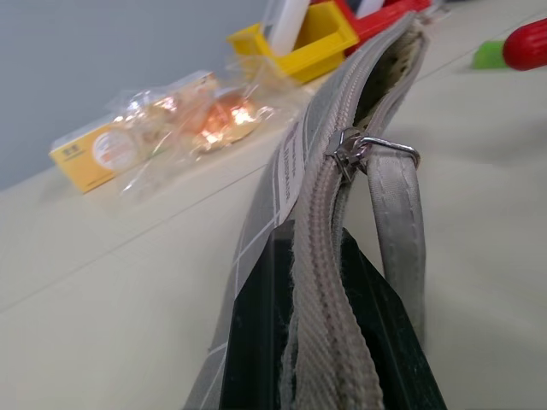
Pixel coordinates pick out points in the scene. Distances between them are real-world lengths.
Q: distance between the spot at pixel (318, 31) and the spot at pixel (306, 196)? 46.1 cm
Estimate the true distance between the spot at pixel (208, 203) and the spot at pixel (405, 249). 21.5 cm
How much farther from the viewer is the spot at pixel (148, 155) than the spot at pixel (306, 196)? 31.7 cm
